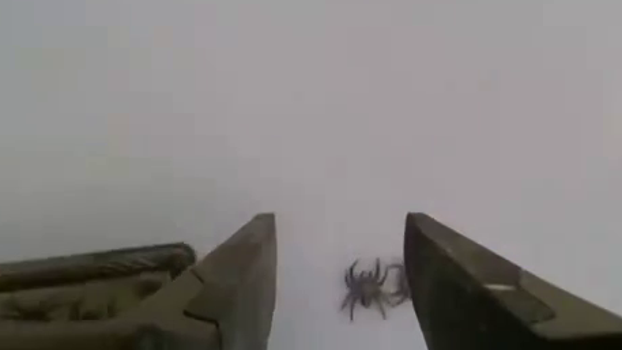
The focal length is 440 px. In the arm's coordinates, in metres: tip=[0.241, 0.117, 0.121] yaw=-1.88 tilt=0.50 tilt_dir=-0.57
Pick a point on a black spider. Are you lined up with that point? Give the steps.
Black spider: pixel (374, 285)
Where the gripper would land: (287, 224)
Offset right in the picture ~ 0.048 m
Offset up in the picture ~ -0.033 m
Picture right, in the arm's axes = (cos(yaw), sin(yaw)) = (cos(-1.88), sin(-1.88)) = (-0.304, -0.953)
Picture up, in the arm's axes = (-sin(yaw), cos(yaw)) = (0.953, -0.304)
Move = offset right * picture right + offset up * picture up = 0.048 * (-0.304, -0.953) + (-0.033) * (0.953, -0.304) = (-0.046, -0.036) m
Goal = tip + move = (0.241, 0.117) + (-0.046, -0.036) = (0.195, 0.081) m
Distance to move = sqrt((-0.046)**2 + (-0.036)**2) = 0.058 m
Lined up (within 0.02 m)? 0.058 >= 0.02, so no
